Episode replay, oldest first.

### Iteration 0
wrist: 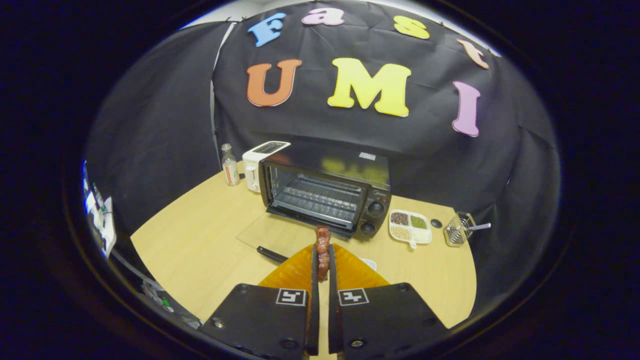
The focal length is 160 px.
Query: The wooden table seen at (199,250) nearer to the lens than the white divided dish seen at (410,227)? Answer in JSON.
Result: {"result": true}
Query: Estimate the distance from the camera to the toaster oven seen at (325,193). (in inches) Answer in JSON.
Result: {"result_in": 21.6}
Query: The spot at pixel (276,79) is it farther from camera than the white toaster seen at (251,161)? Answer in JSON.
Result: {"result": true}

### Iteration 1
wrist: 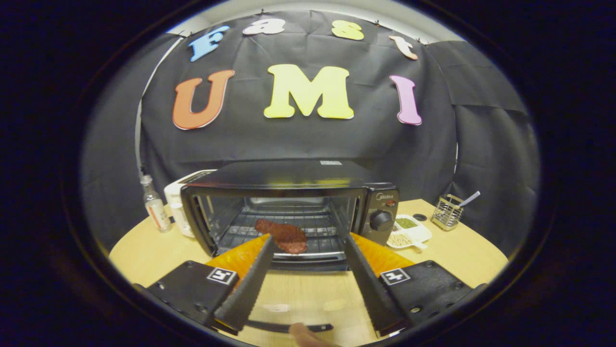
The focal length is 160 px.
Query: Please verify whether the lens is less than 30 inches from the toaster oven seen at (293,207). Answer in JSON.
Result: {"result": true}
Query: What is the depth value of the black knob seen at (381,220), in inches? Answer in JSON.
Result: {"result_in": 7.8}

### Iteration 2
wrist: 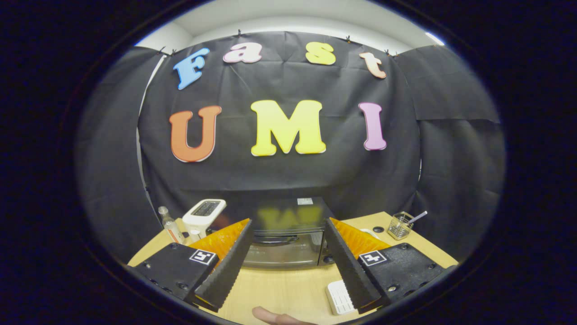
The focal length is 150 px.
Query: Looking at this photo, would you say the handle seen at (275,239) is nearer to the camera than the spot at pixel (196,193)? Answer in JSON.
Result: {"result": true}
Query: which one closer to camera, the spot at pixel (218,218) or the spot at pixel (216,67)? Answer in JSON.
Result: {"result": "spot at pixel (218,218)"}
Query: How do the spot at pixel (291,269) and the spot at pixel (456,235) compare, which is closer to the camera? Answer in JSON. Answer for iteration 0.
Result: {"result": "spot at pixel (291,269)"}
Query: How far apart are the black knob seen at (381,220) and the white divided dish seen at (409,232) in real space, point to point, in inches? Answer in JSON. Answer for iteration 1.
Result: {"result_in": 9.2}
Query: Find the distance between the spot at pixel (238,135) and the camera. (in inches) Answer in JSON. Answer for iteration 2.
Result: {"result_in": 24.2}
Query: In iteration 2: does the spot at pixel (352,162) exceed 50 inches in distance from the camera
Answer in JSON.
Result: {"result": false}
